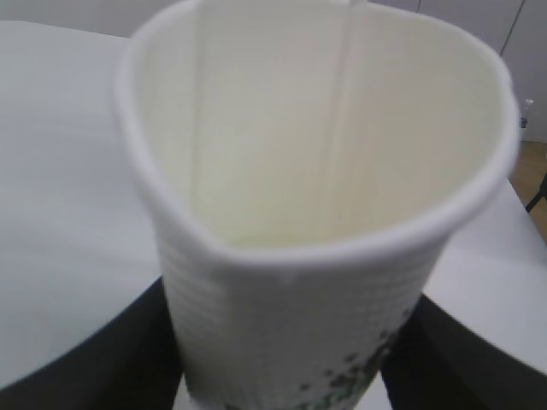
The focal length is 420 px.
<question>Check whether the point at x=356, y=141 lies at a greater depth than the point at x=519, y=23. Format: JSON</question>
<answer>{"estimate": false}</answer>
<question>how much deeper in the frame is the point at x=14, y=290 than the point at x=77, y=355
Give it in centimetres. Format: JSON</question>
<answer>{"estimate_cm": 13.4}</answer>
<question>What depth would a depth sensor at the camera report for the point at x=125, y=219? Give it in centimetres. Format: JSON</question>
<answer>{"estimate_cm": 26.4}</answer>
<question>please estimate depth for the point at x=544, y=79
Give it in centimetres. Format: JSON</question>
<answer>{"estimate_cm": 128.1}</answer>
